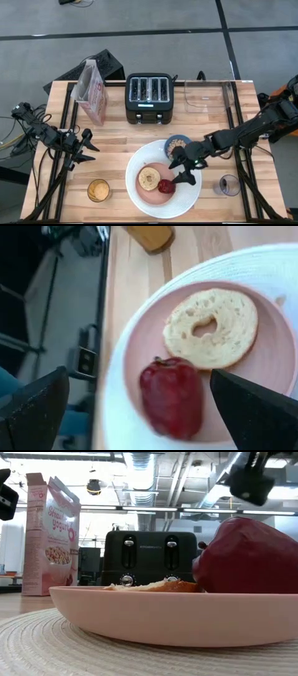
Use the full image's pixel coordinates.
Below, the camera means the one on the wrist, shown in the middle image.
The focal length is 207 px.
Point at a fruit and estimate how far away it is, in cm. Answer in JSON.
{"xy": [171, 395], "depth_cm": 20.4}
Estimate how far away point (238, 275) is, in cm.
27.4
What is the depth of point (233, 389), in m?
0.09
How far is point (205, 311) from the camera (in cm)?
25.6
